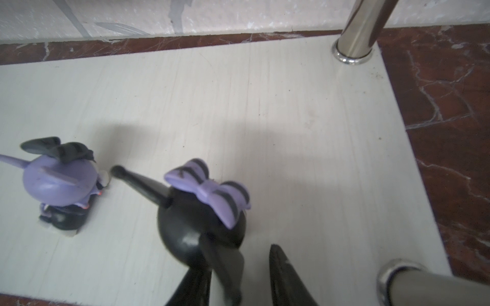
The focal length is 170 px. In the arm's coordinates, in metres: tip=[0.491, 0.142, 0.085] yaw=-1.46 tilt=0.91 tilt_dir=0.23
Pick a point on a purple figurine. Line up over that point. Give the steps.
Purple figurine: at (63, 177)
Where the gripper would land: (242, 251)
Gap right in the picture ≈ -0.099 m
Gap up in the picture ≈ 0.035 m
Picture right, in the arm's axes = (cos(yaw), sin(yaw)) = (cos(-1.46), sin(-1.46)) = (0.111, -0.994)
Picture up, in the arm's axes = (-sin(yaw), cos(yaw)) = (0.994, 0.111)
Move = gap right * picture right + gap up * picture up = -0.099 * (0.111, -0.994) + 0.035 * (0.994, 0.111) = (0.024, 0.102) m
Target = tip + move = (0.491, 0.142) + (0.024, 0.102) = (0.515, 0.244) m
Distance to move = sqrt(0.024^2 + 0.102^2) = 0.105 m
Lined up already (within 0.02 m)? 0.105 >= 0.02, so no
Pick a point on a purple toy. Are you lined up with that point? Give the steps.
Purple toy: at (227, 198)
Where the gripper would land: (242, 251)
Gap right in the picture ≈ 0.002 m
Gap up in the picture ≈ 0.018 m
Picture right, in the arm's axes = (cos(yaw), sin(yaw)) = (cos(-1.46), sin(-1.46)) = (0.111, -0.994)
Picture up, in the arm's axes = (-sin(yaw), cos(yaw)) = (0.994, 0.111)
Move = gap right * picture right + gap up * picture up = 0.002 * (0.111, -0.994) + 0.018 * (0.994, 0.111) = (0.018, 0.000) m
Target = tip + move = (0.491, 0.142) + (0.018, 0.000) = (0.509, 0.142) m
Distance to move = sqrt(0.018^2 + 0.000^2) = 0.018 m
Lined up (within 0.02 m)? 0.018 < 0.02, so yes
